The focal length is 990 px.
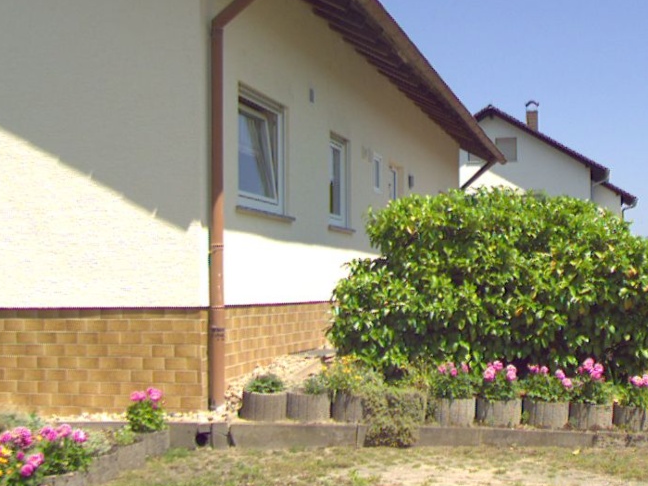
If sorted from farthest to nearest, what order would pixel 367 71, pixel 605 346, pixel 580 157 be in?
pixel 580 157, pixel 367 71, pixel 605 346

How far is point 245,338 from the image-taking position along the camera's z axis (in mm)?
9344

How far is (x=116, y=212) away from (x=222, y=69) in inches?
58.4

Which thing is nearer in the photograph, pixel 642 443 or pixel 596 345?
pixel 642 443

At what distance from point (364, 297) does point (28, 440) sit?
132 inches

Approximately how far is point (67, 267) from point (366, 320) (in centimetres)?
262

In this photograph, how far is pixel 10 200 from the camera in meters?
8.96

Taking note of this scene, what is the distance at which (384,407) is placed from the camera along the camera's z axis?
796 centimetres

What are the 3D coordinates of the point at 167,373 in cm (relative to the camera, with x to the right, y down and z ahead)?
(-131, 107, 849)

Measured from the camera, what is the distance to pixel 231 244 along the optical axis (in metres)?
9.08

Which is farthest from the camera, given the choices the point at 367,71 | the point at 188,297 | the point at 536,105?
the point at 536,105

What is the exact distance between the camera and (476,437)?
7.95 metres

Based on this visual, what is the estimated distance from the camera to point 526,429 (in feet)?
26.3

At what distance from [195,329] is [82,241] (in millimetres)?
1263

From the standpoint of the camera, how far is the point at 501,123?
4667 centimetres

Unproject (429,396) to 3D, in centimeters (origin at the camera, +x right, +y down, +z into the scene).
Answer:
(87, 121, 806)

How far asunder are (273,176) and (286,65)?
1130 millimetres

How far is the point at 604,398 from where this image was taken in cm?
825

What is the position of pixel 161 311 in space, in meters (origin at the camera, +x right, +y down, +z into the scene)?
(-1.36, 0.56, 8.53)

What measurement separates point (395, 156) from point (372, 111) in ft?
5.26

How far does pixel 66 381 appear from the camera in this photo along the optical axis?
876 cm

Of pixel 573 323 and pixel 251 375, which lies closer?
pixel 573 323

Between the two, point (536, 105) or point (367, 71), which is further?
point (536, 105)
